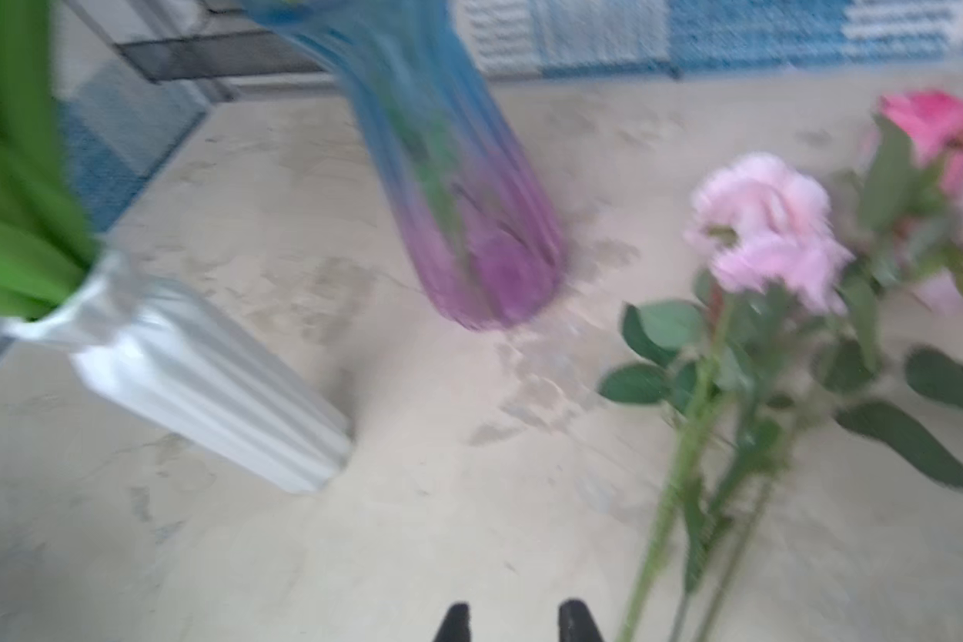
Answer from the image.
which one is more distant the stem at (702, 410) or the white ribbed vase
stem
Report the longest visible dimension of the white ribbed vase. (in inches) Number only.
7.1
